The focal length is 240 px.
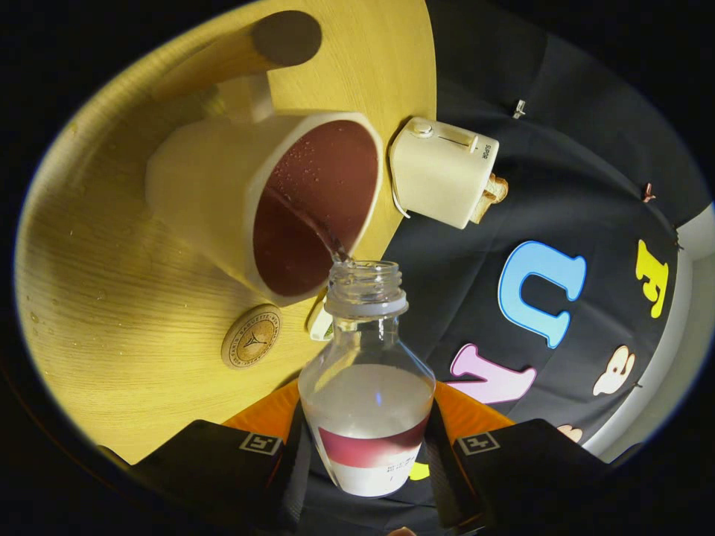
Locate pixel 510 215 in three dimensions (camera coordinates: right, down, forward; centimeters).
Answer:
(47.2, -19.5, 63.9)

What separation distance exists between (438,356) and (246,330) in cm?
54.5

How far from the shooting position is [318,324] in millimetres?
376

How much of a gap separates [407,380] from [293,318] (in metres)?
0.271

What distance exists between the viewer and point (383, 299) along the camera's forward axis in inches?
3.55

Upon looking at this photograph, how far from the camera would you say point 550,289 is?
0.563m

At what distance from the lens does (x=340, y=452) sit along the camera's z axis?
0.084m

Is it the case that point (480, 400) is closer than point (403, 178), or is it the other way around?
point (403, 178)

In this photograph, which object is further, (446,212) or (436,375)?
(436,375)

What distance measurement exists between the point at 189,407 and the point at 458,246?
2.380 feet

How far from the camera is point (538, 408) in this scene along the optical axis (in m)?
0.487

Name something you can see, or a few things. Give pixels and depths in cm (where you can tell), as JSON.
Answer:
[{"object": "black cloth wall", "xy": [560, 149]}, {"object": "cup", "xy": [262, 201]}, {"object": "bottle", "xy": [366, 372], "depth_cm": 8.9}, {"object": "cream toaster", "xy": [445, 171], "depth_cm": 31.3}, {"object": "round pale wooden table", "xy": [113, 313]}]

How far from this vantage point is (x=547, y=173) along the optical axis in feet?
2.064

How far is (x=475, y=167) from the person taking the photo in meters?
0.288

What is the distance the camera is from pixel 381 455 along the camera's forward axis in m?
0.080

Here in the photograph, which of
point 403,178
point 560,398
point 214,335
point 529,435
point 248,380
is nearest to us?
point 529,435

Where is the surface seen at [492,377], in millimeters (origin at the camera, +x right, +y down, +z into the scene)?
(383, 356, 554)

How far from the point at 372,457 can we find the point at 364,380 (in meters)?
0.051
